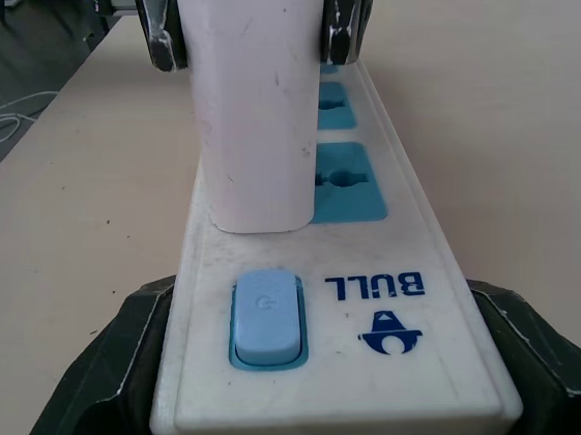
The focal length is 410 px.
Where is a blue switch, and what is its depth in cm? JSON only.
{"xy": [266, 316], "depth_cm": 7.0}
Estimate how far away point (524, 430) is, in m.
0.06
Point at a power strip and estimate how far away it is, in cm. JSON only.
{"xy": [399, 312], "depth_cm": 7.3}
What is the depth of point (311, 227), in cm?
9.0
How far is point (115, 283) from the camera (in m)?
0.14
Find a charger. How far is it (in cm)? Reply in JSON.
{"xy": [255, 115], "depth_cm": 7.6}
